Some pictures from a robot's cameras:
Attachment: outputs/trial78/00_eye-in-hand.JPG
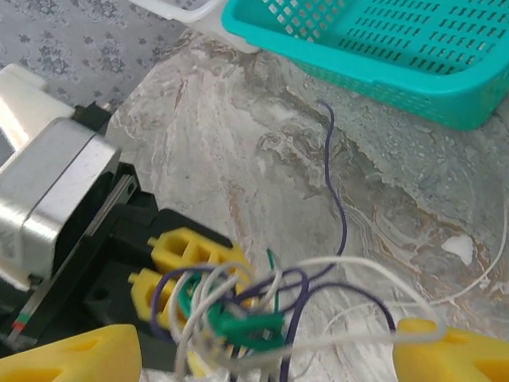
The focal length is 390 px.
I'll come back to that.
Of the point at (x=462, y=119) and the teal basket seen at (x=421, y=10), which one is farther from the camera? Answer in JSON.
{"estimate": "teal basket seen at (x=421, y=10)"}

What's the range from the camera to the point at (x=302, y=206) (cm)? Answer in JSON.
{"estimate_cm": 35.2}

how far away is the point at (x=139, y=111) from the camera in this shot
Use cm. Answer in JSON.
{"estimate_cm": 58.2}

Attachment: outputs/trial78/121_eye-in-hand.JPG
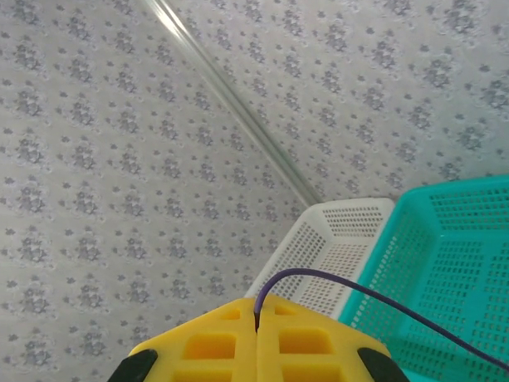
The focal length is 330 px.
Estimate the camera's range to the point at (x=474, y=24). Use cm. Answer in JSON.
{"estimate_cm": 43.1}

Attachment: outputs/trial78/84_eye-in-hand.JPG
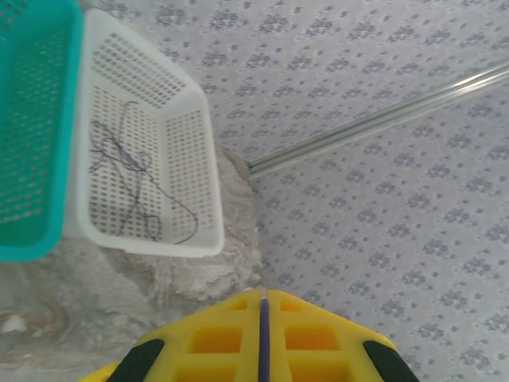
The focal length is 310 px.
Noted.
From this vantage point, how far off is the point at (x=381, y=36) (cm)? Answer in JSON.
{"estimate_cm": 60.3}

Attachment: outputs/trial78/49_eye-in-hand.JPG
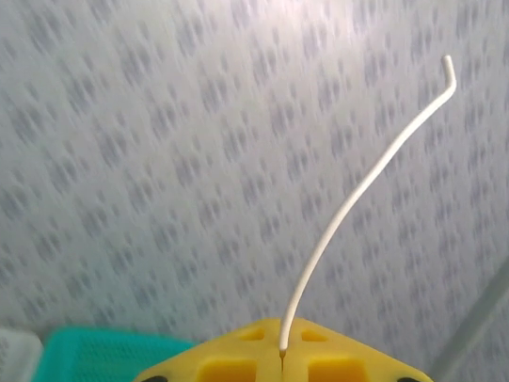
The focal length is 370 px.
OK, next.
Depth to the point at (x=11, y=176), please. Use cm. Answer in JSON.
{"estimate_cm": 56.3}

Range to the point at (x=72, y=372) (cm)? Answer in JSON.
{"estimate_cm": 64.1}

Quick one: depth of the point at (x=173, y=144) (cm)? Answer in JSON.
{"estimate_cm": 58.7}

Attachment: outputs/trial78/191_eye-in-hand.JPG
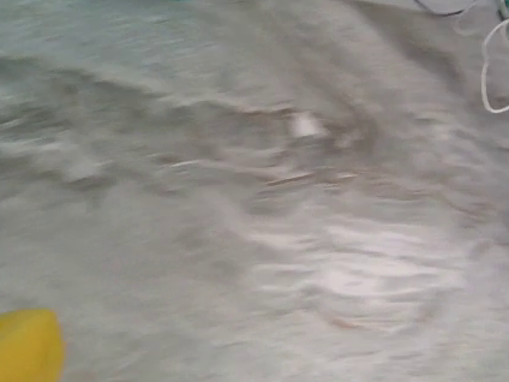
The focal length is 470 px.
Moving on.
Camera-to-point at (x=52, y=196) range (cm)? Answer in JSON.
{"estimate_cm": 19.1}

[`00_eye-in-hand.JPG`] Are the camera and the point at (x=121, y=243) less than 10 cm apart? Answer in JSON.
{"estimate": false}

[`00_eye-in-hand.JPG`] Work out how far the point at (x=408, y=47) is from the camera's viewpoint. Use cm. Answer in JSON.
{"estimate_cm": 36.1}

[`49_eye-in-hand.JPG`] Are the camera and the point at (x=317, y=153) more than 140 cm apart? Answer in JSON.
{"estimate": false}

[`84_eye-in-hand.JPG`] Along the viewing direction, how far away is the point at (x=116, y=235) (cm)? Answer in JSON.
{"estimate_cm": 47.0}

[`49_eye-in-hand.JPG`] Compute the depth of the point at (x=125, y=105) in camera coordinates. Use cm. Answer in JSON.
{"estimate_cm": 55.2}

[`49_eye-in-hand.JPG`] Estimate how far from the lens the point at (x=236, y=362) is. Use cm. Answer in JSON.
{"estimate_cm": 7.1}

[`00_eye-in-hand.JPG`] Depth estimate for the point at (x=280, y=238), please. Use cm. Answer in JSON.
{"estimate_cm": 35.0}

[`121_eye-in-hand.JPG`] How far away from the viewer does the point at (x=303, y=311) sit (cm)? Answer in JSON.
{"estimate_cm": 8.1}

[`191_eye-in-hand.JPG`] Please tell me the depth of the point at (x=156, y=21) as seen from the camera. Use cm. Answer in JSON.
{"estimate_cm": 25.2}

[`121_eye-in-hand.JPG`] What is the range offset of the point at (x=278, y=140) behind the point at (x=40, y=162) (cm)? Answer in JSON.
{"estimate_cm": 26.5}

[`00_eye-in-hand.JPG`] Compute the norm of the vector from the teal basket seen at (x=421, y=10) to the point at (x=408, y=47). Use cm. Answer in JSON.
{"estimate_cm": 4.5}

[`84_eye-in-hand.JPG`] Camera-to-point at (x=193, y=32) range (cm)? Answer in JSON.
{"estimate_cm": 53.3}

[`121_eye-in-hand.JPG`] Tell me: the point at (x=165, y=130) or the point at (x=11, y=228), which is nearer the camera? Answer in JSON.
{"estimate": "point at (x=11, y=228)"}

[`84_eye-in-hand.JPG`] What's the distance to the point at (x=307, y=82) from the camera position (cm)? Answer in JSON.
{"estimate_cm": 69.4}

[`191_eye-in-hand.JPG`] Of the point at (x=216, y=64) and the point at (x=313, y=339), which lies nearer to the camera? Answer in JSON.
{"estimate": "point at (x=313, y=339)"}

